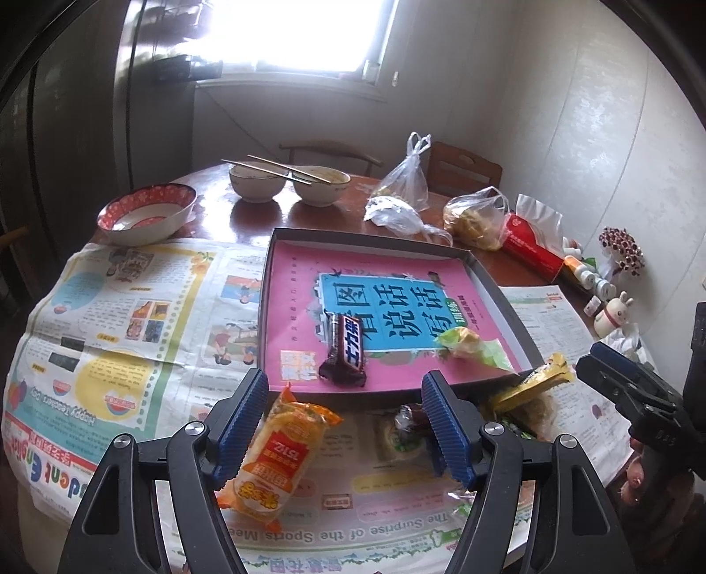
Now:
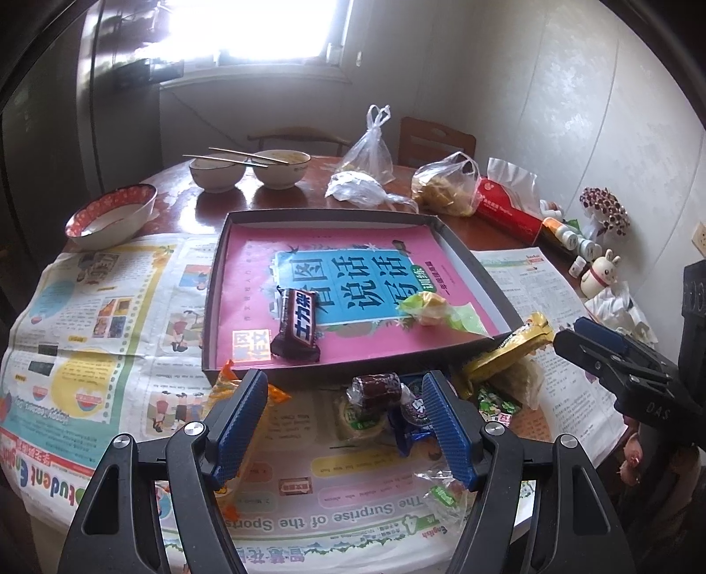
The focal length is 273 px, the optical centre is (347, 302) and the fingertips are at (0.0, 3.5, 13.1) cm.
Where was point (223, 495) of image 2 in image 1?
[272, 510]
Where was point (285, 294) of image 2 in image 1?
[335, 319]
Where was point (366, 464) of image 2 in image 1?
[402, 482]
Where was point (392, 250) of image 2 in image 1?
[428, 282]
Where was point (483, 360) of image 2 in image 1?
[508, 394]
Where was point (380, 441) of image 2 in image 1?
[415, 462]
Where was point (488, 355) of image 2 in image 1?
[513, 389]
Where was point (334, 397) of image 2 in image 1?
[380, 421]
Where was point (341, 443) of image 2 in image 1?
[382, 463]
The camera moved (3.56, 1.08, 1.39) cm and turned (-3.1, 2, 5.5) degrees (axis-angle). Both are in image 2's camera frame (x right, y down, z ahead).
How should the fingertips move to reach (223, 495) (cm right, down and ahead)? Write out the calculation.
Match in image 1: (272, 510)
Lens distortion: too large to triangulate
Estimated depth ≈ 12.1 cm
Right of the camera ≈ -7.5 cm
Down from the camera ≈ 11.6 cm
From the fingertips = (right, down, depth) - fingertips = (-7.5, 11.6, 12.1) - (0.0, 3.5, 13.1) = (-7.5, 8.1, -1.0) cm
Between the fingers? no
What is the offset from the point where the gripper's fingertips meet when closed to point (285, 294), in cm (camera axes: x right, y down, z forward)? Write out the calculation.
Match in image 1: (335, 319)
Lens distortion: small
Corrected for the turn = (335, 319) rotated by (3.1, -2, -5.5) degrees = (326, 306)
Parallax in x = 326 - 285 = 41 px
Pixels from centre = 326 - 347 = -21 px
Depth = (focal length · move right - pixels from centre · move ahead) / parallax = (273 · 3.56 - (-21) · 1.39) / 41 = (971.88 - (-29.19)) / 41 = 1001.07 / 41 = 24.4 cm
Right of the camera = (x - centre x) · depth / focal length = (285 - 347) · 24.4 / 273 = -5.5 cm
Down from the camera = (y - centre y) · depth / focal length = (294 - 302) · 24.4 / 273 = -0.7 cm
From the fingertips = (right, down, depth) - fingertips = (-5.5, -0.7, 24.4) - (0.0, 3.5, 13.1) = (-5.5, -4.2, 11.3) cm
Between the fingers? no
